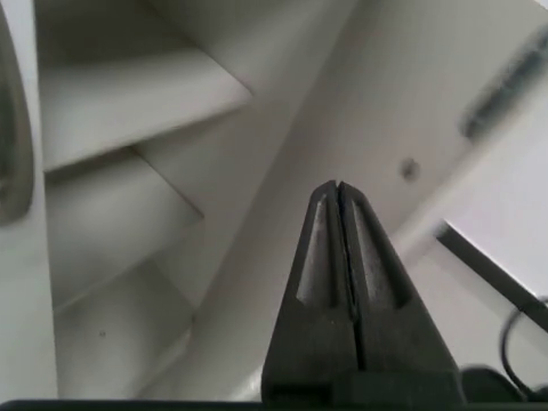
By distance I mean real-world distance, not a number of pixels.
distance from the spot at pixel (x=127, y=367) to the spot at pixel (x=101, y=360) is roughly 44 millimetres
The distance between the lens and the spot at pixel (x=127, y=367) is 659 millimetres.
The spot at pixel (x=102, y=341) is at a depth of 668 millimetres.
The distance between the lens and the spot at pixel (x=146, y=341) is 690 millimetres.
